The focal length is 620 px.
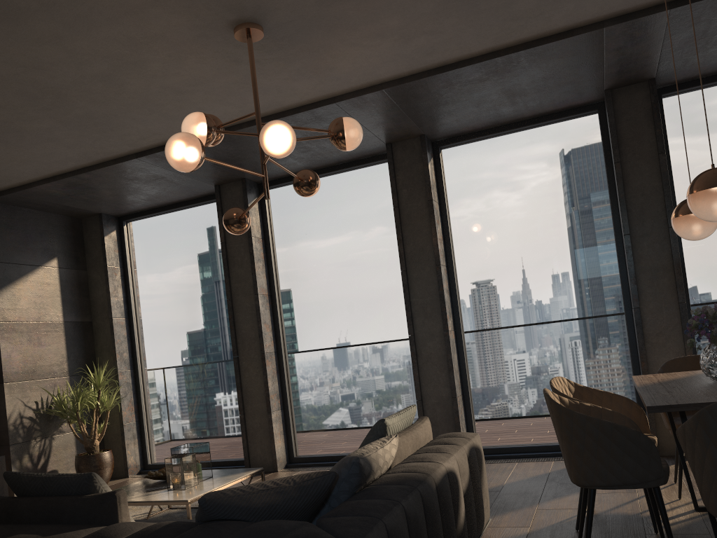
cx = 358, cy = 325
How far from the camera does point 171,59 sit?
3.85 meters

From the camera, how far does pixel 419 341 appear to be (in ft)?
18.7

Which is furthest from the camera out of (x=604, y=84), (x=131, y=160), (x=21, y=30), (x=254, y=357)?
(x=254, y=357)

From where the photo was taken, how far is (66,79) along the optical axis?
12.9 ft

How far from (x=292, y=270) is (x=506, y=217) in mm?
2244

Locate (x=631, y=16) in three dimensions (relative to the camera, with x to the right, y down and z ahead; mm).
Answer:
(1736, -1962, 3925)

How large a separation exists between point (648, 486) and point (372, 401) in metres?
3.62

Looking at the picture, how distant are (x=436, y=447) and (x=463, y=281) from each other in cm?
295

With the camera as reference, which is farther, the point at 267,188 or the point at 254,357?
the point at 254,357

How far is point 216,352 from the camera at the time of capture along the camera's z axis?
683 centimetres

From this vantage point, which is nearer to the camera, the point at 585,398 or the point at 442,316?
the point at 585,398

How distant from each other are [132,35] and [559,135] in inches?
144

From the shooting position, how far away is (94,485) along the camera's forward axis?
98.7 inches

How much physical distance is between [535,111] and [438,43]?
168 centimetres

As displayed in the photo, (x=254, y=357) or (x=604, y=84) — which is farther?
(x=254, y=357)

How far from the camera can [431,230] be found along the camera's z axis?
5.61 meters

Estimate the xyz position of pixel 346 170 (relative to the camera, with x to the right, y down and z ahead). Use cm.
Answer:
(-12, -157, 624)

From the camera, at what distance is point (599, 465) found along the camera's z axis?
2.75 m

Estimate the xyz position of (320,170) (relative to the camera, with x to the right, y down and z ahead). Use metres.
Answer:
(-0.39, -1.58, 6.30)

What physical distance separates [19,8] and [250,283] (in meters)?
3.48

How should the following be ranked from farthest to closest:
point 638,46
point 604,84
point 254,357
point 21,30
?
point 254,357 > point 604,84 > point 638,46 > point 21,30

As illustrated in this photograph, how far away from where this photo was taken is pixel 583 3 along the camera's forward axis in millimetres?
3752

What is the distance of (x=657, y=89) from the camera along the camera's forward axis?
5.15 meters
